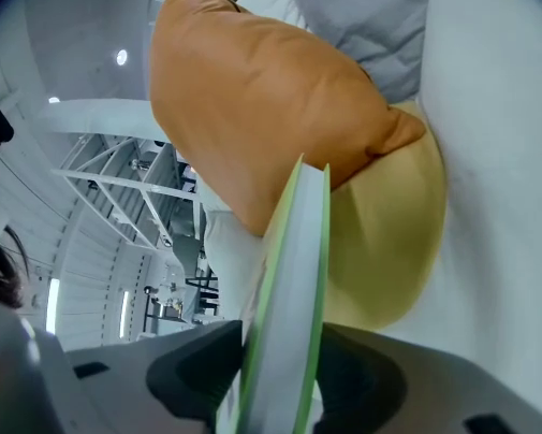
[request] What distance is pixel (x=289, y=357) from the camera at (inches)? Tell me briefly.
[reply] 2.5 inches.
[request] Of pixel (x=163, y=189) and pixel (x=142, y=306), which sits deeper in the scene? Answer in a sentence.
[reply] The farther one is pixel (x=142, y=306).
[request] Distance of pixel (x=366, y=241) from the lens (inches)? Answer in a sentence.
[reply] I'd say 5.9 inches.
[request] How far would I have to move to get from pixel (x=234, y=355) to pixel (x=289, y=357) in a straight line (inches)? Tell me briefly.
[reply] About 1.4 inches apart.
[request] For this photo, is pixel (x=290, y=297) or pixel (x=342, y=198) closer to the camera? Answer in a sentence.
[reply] It looks like pixel (x=290, y=297) is nearer.
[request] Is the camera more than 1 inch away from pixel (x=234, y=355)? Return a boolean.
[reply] True
